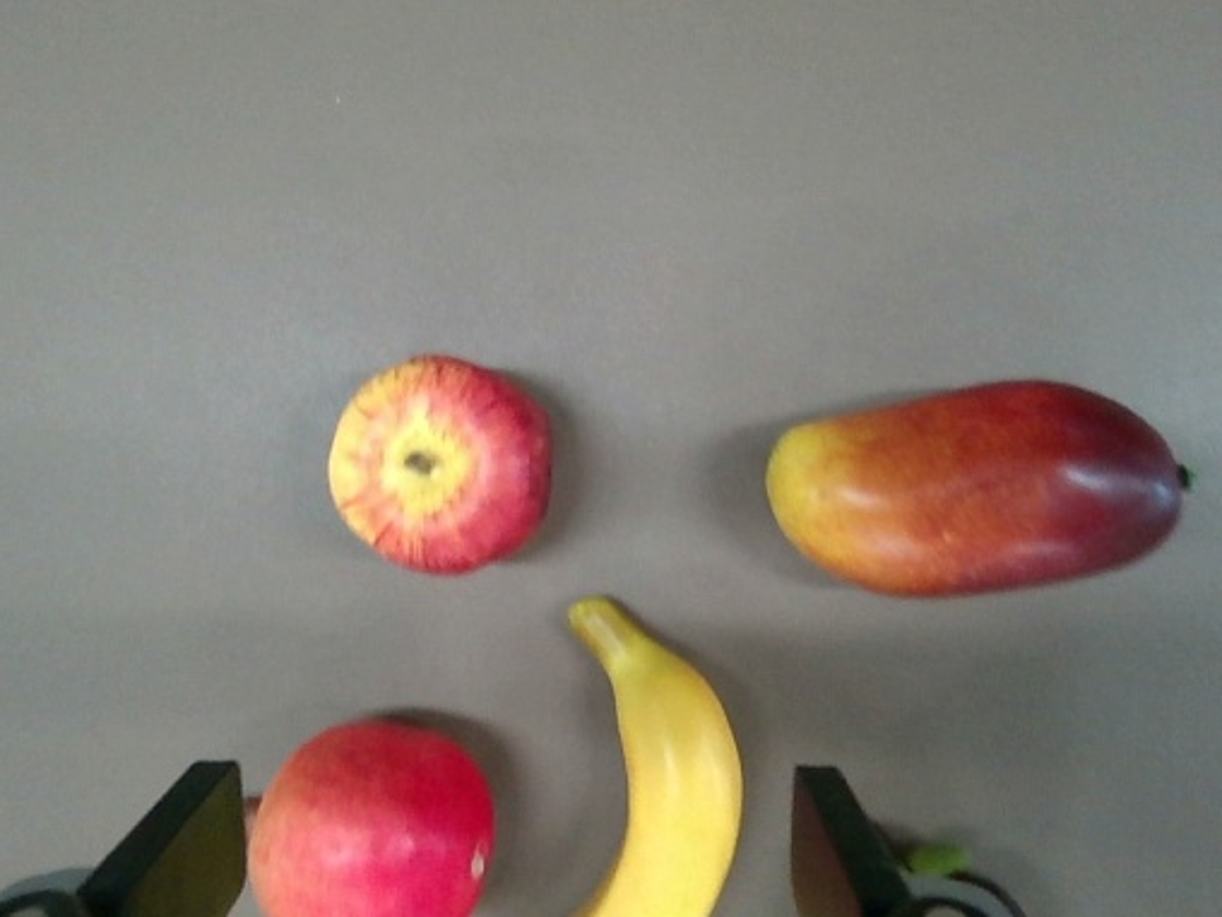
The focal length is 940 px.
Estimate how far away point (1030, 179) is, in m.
0.317
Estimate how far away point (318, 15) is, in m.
0.345
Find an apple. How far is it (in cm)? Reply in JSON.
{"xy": [441, 444], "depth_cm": 28.3}
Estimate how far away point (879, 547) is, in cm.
28.0
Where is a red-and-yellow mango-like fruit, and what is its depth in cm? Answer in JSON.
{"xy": [992, 484], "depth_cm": 26.9}
